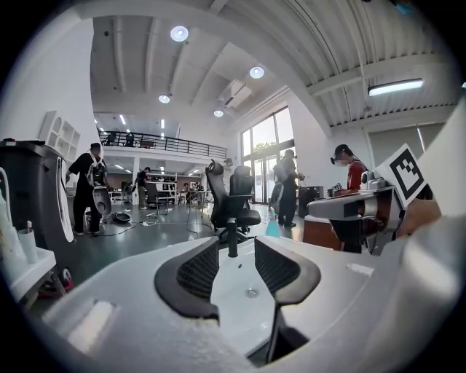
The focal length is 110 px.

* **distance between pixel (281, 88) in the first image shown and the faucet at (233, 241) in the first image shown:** 553 cm
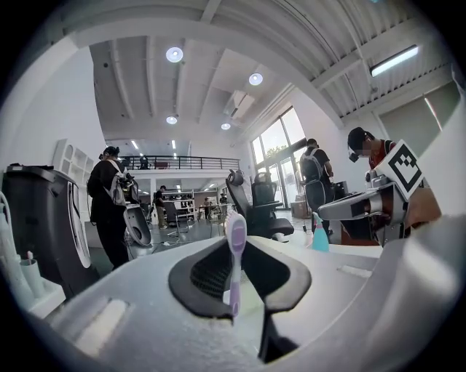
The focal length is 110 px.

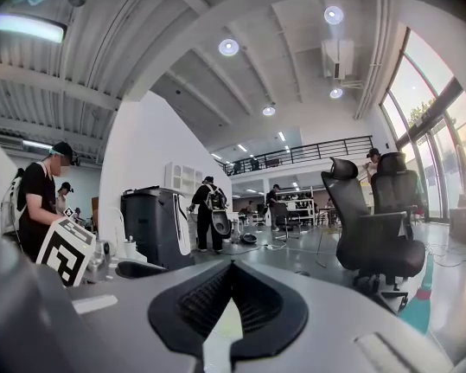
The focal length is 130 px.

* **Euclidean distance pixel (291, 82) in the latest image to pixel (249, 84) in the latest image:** 181 cm
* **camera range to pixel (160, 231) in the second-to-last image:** 311 cm
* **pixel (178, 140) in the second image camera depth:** 600 cm
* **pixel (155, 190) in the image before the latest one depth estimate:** 477 cm
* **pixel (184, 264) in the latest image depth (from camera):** 136 cm
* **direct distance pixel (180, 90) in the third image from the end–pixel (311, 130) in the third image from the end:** 632 cm
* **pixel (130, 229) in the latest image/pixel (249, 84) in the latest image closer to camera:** pixel (130, 229) in the latest image
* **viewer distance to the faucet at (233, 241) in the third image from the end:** 45 cm
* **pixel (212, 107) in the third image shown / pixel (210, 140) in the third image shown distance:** 230 cm
